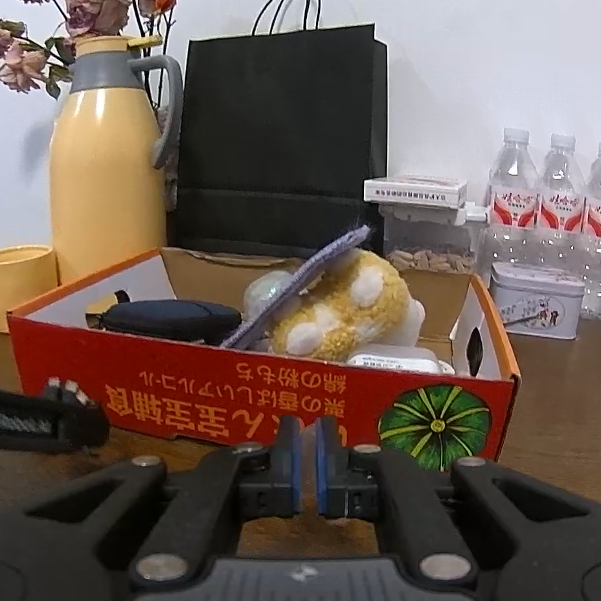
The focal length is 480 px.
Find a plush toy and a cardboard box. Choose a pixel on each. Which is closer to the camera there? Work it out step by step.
Plush toy: pixel (361, 302), depth ~ 30.3 cm
Cardboard box: pixel (155, 386), depth ~ 27.0 cm
Compare the depths: 27.0 < 30.3
Answer: cardboard box
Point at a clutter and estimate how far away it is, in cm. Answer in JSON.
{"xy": [537, 298], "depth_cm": 46.6}
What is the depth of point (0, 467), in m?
0.238
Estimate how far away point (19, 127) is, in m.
0.781
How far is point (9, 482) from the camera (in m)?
0.226
